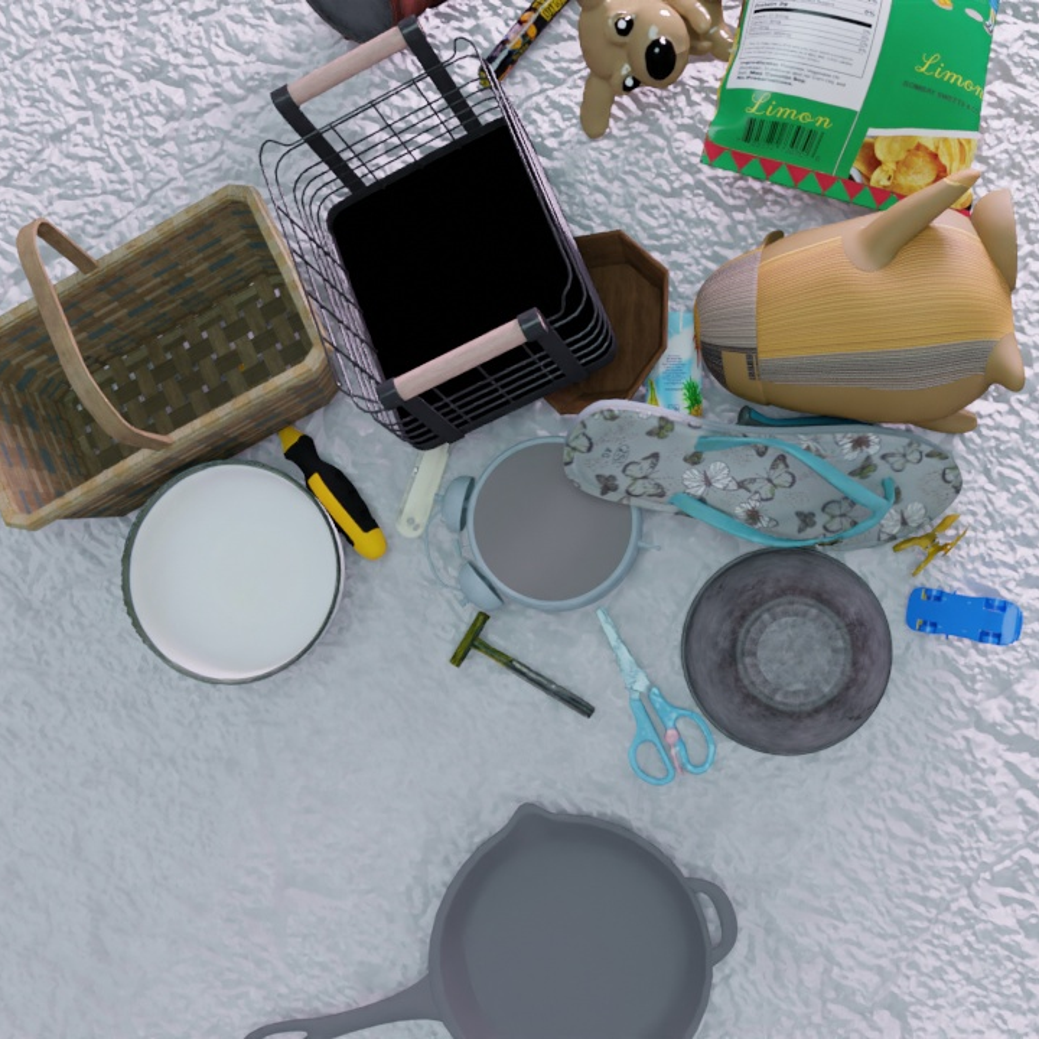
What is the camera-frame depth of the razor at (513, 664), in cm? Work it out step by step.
Edge pixels: (452, 652), (595, 708)
True size across the view ≈ 10.8 cm
Size in pixels = √((595 - 452)² + (708 - 652)²) = 154 px
Focal length ≈ 1320 px
Distance from the camera = focal length × true size / size in pixels = 1320 × 10.8 / 154 = 92.6 cm
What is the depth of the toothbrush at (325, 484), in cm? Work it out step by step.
Edge pixels: (283, 427), (383, 555)
True size across the view ≈ 11.7 cm
Size in pixels = √((383 - 283)² + (555 - 427)²) = 162 px
Distance from the camera = focal length × true size / size in pixels = 1320 × 11.7 / 162 = 95.3 cm
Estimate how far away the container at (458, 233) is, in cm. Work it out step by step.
Edge pixels: (346, 54), (505, 415)
True size across the view ≈ 25.8 cm
Size in pixels = √((505 - 346)² + (415 - 54)²) = 394 px
Distance from the camera = focal length × true size / size in pixels = 1320 × 25.8 / 394 = 86.4 cm
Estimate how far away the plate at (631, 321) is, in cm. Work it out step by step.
Edge pixels: (616, 230), (581, 411)
True size across the view ≈ 12.7 cm
Size in pixels = √((616 - 581)² + (411 - 230)²) = 184 px
Distance from the camera = focal length × true size / size in pixels = 1320 × 12.7 / 184 = 91.1 cm
